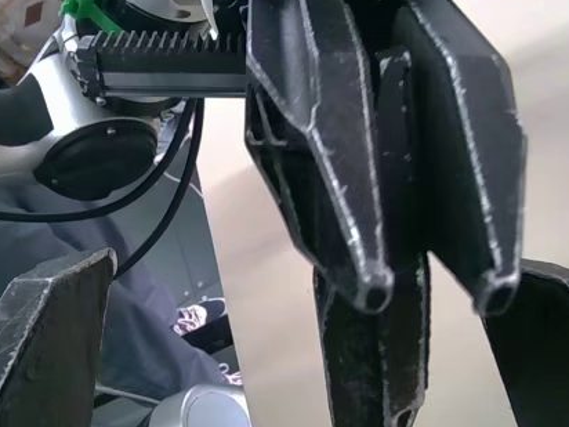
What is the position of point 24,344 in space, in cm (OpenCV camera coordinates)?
(-3.2, 1.6, 6.5)

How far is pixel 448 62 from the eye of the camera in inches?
2.73

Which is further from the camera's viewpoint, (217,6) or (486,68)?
(217,6)

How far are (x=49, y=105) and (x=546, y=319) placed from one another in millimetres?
254

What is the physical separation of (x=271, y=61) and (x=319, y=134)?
19 millimetres

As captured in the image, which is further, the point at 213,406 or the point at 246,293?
the point at 213,406

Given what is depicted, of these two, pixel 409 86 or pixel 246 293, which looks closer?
pixel 409 86

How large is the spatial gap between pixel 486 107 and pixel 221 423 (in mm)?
410

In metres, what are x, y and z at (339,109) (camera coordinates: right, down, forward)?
(0.007, -0.013, 0.068)

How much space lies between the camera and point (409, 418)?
0.085 m

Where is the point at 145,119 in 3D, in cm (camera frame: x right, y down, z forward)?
(-7.3, -4.9, 28.2)

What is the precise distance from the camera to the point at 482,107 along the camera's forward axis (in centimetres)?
6.7

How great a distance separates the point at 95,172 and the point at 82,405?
22.5 centimetres

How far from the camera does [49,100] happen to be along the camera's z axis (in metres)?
0.268

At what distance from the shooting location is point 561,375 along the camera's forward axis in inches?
3.02

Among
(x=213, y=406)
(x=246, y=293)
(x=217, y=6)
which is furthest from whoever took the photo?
(x=213, y=406)

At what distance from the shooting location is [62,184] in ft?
0.943

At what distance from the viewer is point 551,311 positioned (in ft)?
0.257

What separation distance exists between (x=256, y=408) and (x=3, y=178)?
179 mm

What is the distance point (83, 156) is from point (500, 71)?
0.244 meters

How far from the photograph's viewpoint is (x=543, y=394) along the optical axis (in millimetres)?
81

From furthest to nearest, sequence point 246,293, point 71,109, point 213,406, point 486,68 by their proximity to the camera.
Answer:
point 213,406 → point 246,293 → point 71,109 → point 486,68

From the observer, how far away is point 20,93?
0.271 m
